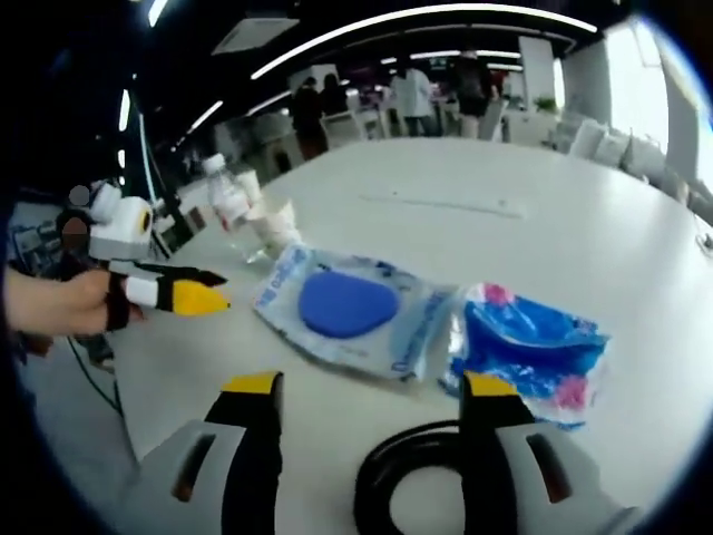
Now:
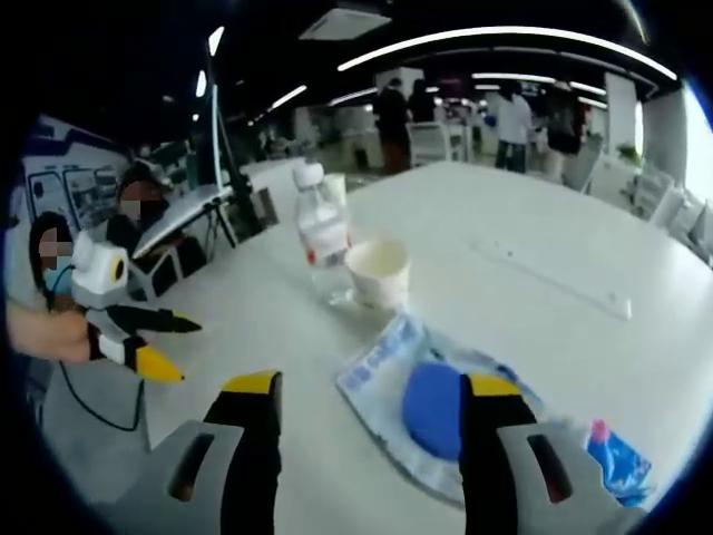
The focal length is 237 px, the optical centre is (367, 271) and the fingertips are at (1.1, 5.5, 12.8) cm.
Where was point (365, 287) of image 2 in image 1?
[260, 230]
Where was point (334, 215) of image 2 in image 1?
[235, 188]
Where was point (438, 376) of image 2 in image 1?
[326, 281]
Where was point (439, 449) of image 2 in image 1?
[331, 331]
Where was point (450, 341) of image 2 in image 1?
[333, 255]
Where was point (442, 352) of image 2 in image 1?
[328, 264]
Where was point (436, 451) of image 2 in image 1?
[328, 333]
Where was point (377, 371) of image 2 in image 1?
[279, 290]
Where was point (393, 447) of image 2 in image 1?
[292, 335]
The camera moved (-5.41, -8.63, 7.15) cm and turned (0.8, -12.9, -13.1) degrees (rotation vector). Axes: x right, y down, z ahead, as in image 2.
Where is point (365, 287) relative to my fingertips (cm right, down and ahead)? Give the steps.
Match in image 1: (260, 230)
Lens distortion: too large to triangulate
Depth by eye: about 22.5 cm
Right of the camera = (x - centre x) * depth / focal length = (365 - 367) * 22.5 / 237 = -0.2 cm
Down from the camera = (y - centre y) * depth / focal length = (287 - 271) * 22.5 / 237 = 1.5 cm
From the fingertips = (right, down, depth) - fingertips = (-0.2, 1.5, 22.5) - (1.1, 5.5, 12.8) = (-1.3, -4.0, 9.7) cm
Would the fingertips close on that exact spot? no
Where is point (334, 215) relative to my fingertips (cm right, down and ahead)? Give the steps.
Match in image 1: (235, 188)
Lens distortion: too large to triangulate
Depth by eye: about 24.5 cm
Right of the camera: about -3.5 cm
Down from the camera: about -6.0 cm
From the fingertips = (right, down, depth) - fingertips = (-3.5, -6.0, 24.5) - (1.1, 5.5, 12.8) = (-4.6, -11.5, 11.7) cm
Would the fingertips close on that exact spot? no
